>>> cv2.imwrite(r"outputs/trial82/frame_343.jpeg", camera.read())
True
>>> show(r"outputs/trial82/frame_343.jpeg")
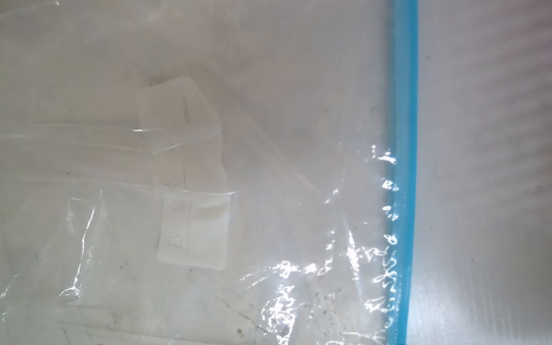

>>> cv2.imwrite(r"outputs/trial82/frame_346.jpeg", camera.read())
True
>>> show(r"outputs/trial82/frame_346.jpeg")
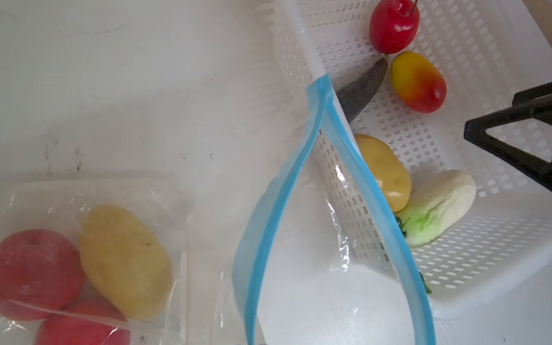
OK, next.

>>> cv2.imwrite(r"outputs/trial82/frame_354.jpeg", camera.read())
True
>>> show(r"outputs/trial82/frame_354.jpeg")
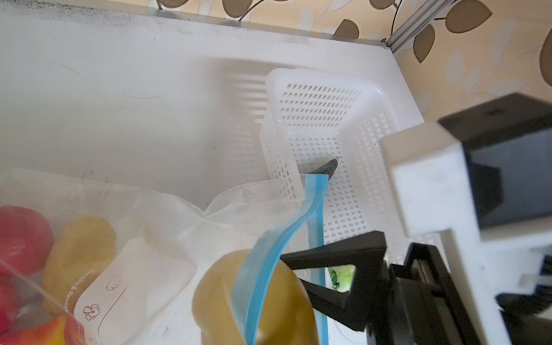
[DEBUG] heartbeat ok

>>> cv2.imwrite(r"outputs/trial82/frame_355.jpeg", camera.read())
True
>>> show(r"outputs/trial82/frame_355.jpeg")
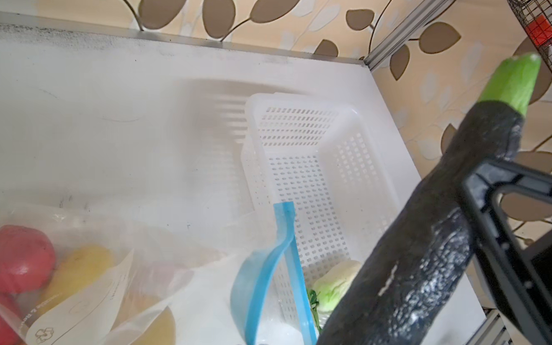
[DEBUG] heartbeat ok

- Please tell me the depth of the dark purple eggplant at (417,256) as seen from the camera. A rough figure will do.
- Looks like 13 centimetres.
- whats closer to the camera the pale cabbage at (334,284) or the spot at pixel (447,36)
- The pale cabbage at (334,284) is nearer.
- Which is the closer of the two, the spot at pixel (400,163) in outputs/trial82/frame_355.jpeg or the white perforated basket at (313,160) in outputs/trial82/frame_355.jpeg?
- Looks like the white perforated basket at (313,160) in outputs/trial82/frame_355.jpeg.
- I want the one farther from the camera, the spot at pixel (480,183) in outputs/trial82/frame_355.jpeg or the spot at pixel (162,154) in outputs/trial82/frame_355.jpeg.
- The spot at pixel (162,154) in outputs/trial82/frame_355.jpeg lies farther out.
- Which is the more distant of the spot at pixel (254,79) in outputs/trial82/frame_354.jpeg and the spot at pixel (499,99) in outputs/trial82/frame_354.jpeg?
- The spot at pixel (254,79) in outputs/trial82/frame_354.jpeg lies farther out.
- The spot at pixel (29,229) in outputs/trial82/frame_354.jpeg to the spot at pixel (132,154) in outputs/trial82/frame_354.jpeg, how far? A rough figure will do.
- Looks like 15 centimetres.
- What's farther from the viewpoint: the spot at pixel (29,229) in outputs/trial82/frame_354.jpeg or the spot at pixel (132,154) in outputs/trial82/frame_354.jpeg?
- The spot at pixel (132,154) in outputs/trial82/frame_354.jpeg lies farther out.
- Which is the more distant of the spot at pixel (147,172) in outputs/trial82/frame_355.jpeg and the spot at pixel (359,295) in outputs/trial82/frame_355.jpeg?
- I think the spot at pixel (147,172) in outputs/trial82/frame_355.jpeg.
